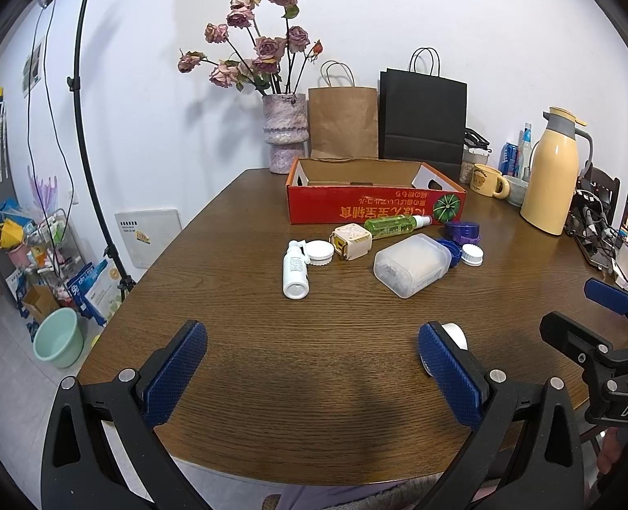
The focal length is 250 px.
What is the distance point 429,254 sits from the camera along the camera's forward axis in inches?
10.92

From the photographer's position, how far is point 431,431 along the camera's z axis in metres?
0.145

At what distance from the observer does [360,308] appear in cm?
26.6

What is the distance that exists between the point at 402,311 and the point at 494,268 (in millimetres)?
196

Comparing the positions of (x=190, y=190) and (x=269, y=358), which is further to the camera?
(x=190, y=190)

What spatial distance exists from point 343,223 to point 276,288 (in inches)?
7.45

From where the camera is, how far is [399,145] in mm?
626

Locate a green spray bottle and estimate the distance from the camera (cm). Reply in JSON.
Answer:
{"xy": [395, 225], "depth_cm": 37.6}

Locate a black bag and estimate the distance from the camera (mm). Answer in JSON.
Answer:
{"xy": [422, 117], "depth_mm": 575}

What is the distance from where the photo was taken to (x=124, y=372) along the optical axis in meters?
0.060

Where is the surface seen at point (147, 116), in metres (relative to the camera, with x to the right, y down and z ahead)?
(-0.638, -0.525, 0.692)

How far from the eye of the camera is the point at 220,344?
225mm

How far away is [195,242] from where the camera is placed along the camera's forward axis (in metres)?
0.389

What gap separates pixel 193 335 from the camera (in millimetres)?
92

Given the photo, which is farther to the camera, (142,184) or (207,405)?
(142,184)

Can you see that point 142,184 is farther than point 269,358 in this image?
Yes

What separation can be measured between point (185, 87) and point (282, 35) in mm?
374

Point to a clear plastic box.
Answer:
(411,264)

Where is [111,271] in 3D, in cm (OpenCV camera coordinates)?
(-110.7, 10.1, 103.8)

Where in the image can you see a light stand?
[89,175]

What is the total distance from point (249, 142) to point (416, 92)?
1.795 ft

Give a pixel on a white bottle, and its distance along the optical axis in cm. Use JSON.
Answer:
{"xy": [295, 268], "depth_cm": 28.3}

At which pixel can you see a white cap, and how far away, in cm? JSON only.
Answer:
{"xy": [321, 253], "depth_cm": 32.7}
